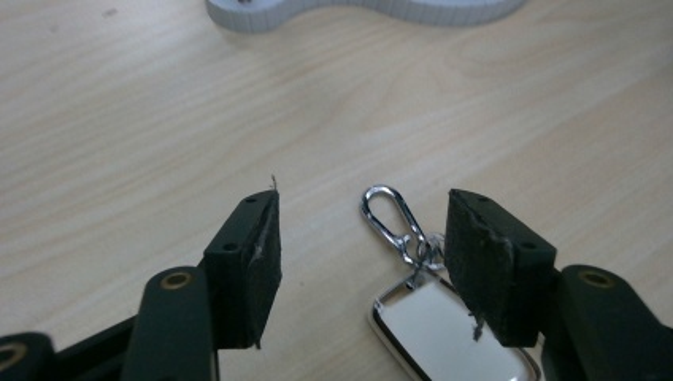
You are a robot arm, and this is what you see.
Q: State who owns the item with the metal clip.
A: The photo doesn't show who owns it, so I can't tell.
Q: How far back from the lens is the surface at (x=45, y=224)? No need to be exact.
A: 16 centimetres.
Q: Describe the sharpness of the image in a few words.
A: Slightly soft and grainy.
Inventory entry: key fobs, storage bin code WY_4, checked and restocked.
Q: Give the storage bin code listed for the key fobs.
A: The storage bin code for the key fobs is WY_4.
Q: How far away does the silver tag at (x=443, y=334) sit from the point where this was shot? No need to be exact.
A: 14 centimetres.
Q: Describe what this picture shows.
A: Two black gripper fingers are above a light wood-grain surface with a silver-and-white keychain that has a metal clip, and part of a grey object with a wavy edge is at the top.
